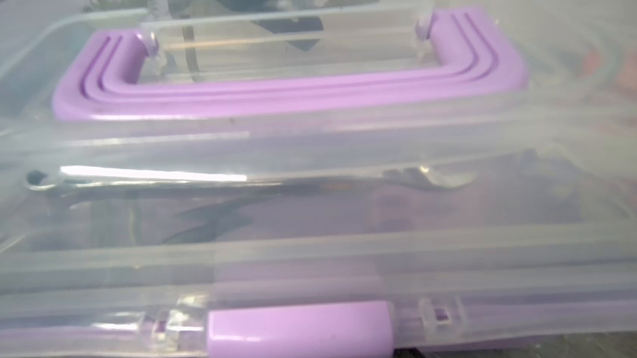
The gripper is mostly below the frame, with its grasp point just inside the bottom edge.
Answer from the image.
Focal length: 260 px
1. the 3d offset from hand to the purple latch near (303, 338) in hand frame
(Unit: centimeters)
right 0.3; up 2.9; back 1.6
